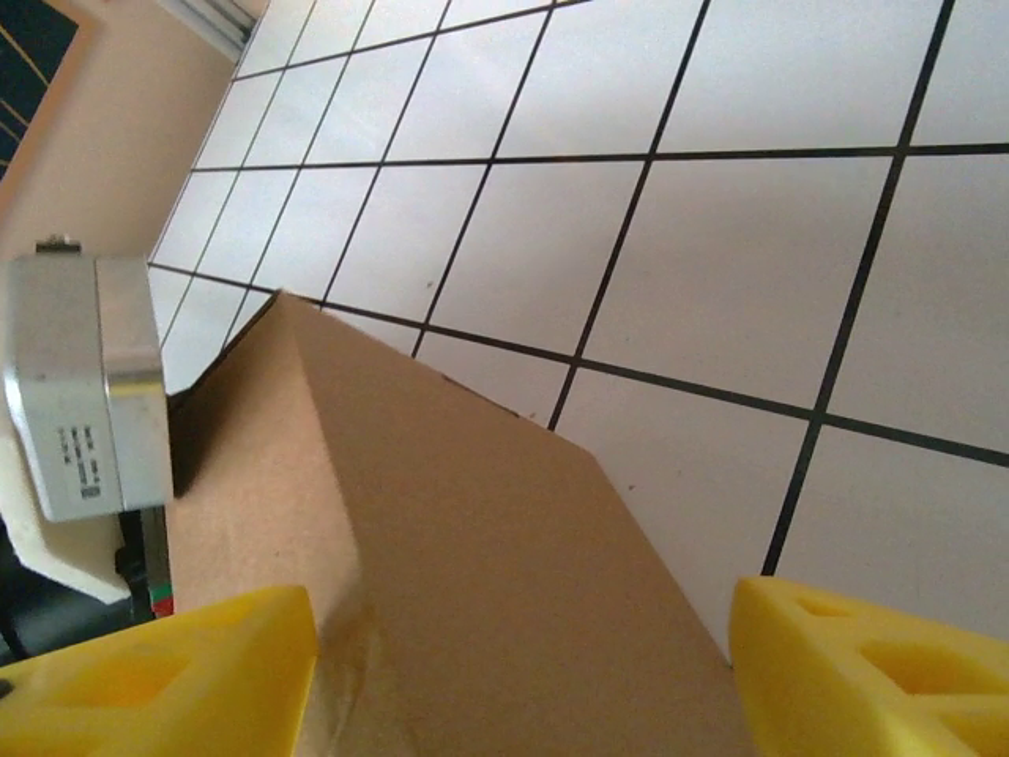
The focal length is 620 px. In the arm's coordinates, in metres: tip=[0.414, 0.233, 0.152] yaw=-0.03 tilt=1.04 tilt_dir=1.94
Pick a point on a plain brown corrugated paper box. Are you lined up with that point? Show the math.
Plain brown corrugated paper box: pixel (498, 607)
Where the gripper would land, going straight down: (759, 649)
Offset right in the picture ≈ -0.018 m
Offset up in the picture ≈ 0.004 m
Picture right, in the arm's axes = (cos(yaw), sin(yaw)) = (cos(-0.03), sin(-0.03)) = (1.000, -0.030)
Picture up, in the arm's axes = (-sin(yaw), cos(yaw)) = (0.030, 1.000)
Move = offset right · picture right + offset up · picture up = -0.018 · (1.000, -0.030) + 0.004 · (0.030, 1.000) = (-0.018, 0.005) m
New position = tip + move = (0.414, 0.233) + (-0.018, 0.005) = (0.396, 0.238) m
Distance to move = √((-0.018)² + 0.005²) = 0.019 m
Lined up (within 0.02 m)? 0.019 < 0.02, so yes
